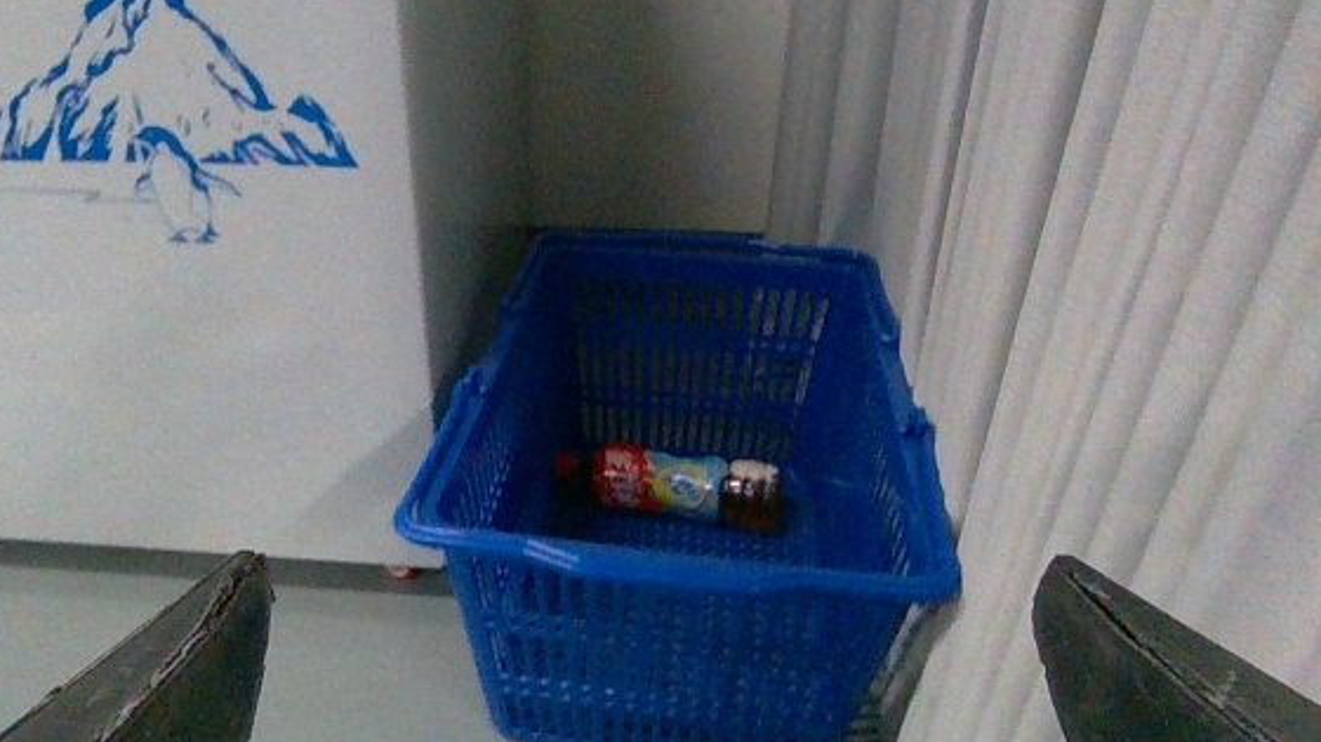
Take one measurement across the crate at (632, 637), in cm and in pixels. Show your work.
True span ~ 34.9 cm
Edge pixels: (423, 468), (947, 531)
Span in the image = sqrt((947 - 423)**2 + (531 - 468)**2) = 528 px
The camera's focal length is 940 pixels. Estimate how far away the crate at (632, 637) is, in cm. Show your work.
Depth = focal length * true span / span in the image = 940 * 34.9 / 528 = 62.1 cm
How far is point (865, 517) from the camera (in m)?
0.727
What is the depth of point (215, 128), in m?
0.635
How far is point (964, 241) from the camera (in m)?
0.564
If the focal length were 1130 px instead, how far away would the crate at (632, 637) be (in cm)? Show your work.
Depth = focal length * true span / span in the image = 1130 * 34.9 / 528 = 74.7 cm
